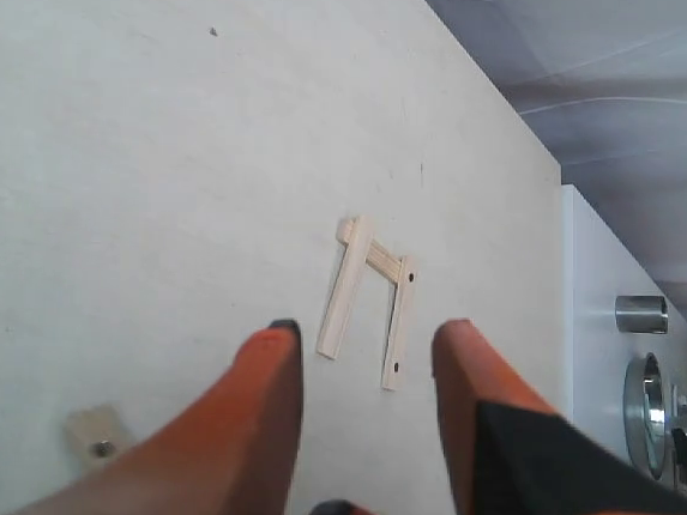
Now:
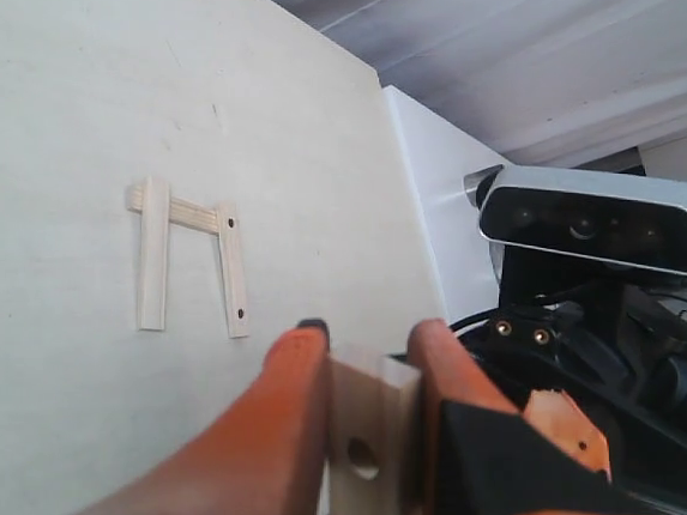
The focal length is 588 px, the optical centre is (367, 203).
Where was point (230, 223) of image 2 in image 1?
[410, 277]
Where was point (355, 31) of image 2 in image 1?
[548, 124]
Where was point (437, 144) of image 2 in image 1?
[599, 255]
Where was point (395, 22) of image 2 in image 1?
[593, 125]
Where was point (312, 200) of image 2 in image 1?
[477, 277]
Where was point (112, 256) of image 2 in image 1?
[315, 278]
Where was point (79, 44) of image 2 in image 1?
[340, 85]
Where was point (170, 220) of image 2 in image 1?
[366, 260]
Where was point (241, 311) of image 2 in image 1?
[397, 366]
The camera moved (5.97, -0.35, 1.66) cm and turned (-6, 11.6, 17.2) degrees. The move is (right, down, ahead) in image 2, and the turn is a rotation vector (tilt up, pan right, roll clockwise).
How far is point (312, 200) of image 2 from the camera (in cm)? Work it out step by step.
In image 1: (477, 277)
Lens distortion: small
Without the rotation = (477, 277) rotated by (6, -11.6, -17.2) degrees = (365, 198)
Parallax in x = 365 - 312 = 53 px
Pixels from centre = 365 - 367 = -2 px
Depth = (focal length · move right - pixels from centre · move ahead) / parallax = (588 · 5.97 - (-2) · 1.66) / 53 = (3510.36 - (-3.32)) / 53 = 3513.68 / 53 = 66.3 cm
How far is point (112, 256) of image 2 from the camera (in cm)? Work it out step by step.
In image 1: (315, 278)
Lens distortion: small
Without the rotation = (315, 278) rotated by (6, -11.6, -17.2) degrees = (210, 249)
Parallax in x = 210 - 112 = 98 px
Pixels from centre = 210 - 367 = -157 px
Depth = (focal length · move right - pixels from centre · move ahead) / parallax = (588 · 5.97 - (-157) · 1.66) / 98 = (3510.36 - (-260.62)) / 98 = 3770.98 / 98 = 38.5 cm
